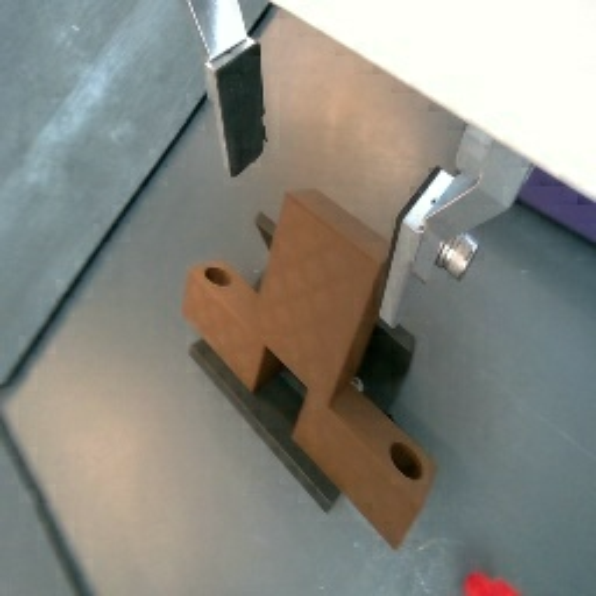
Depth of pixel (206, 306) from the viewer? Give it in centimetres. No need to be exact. Around 25 cm.
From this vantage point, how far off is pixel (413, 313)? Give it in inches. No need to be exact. Approximately 10 in.
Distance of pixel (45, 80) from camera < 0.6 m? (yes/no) Yes.
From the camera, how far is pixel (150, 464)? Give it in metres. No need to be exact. Approximately 0.27 m.
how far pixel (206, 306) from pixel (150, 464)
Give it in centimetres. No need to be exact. It comes to 10 cm.
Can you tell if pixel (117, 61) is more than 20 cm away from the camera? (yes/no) Yes.
